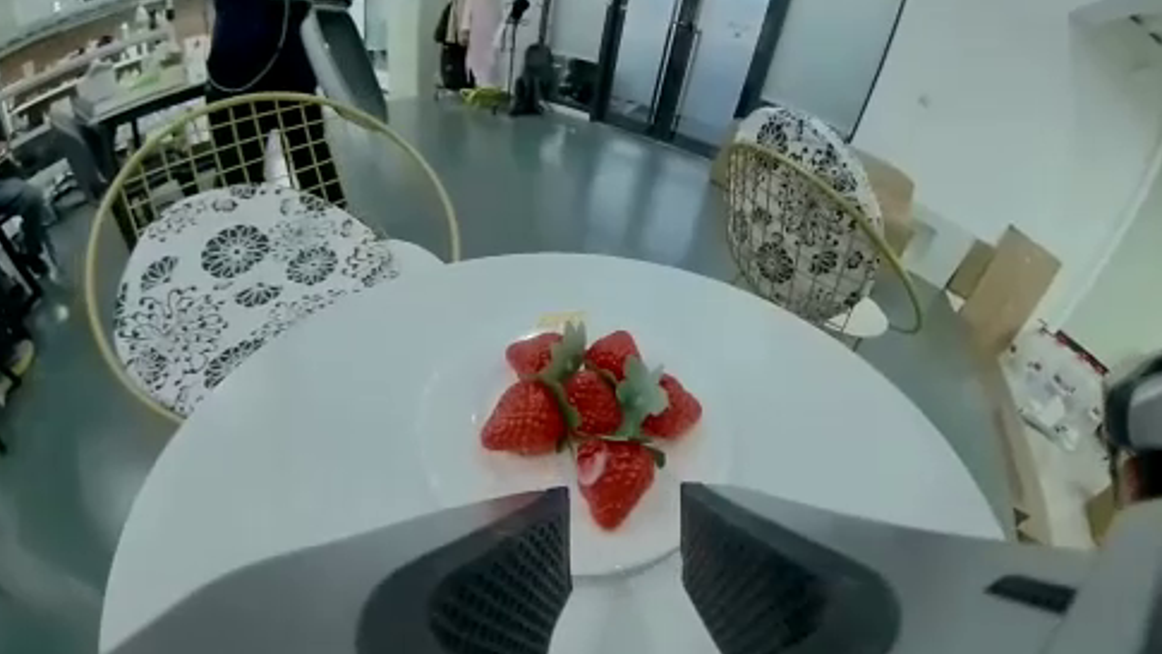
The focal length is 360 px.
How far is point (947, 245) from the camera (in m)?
2.252
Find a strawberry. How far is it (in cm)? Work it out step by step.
Location: (528, 425)
Endpoints: (489, 418), (564, 418)
Apparent size = 564 - 489 = 75 px
Real size ≈ 3.1 cm
Distance = focal length * real size / apparent size = 360 * 3.1 / 75 = 14.9 cm
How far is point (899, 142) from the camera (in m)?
2.224
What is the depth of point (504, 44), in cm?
316.1
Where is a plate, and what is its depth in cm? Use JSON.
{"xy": [468, 382], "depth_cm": 17.6}
